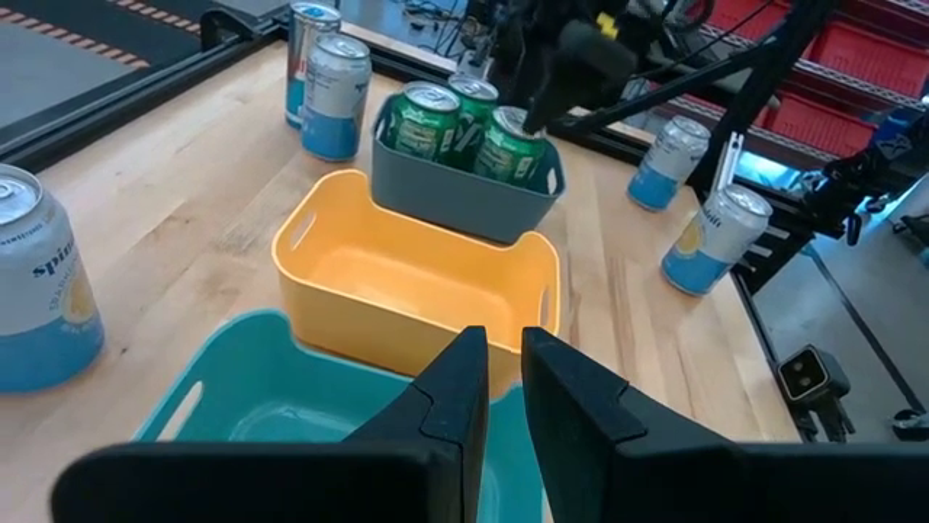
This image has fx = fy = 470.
Teleop here, how wide is the blue can located at <340, 55> so I can set the jaws?
Answer: 6.1 cm.
What's the end-to-end length of the blue can located at <340, 55>?
Answer: 13.3 cm.
closest to cam between the blue-and-silver soda can located at <50, 317> and the green Sprite can located at <479, 95>?
Answer: The blue-and-silver soda can.
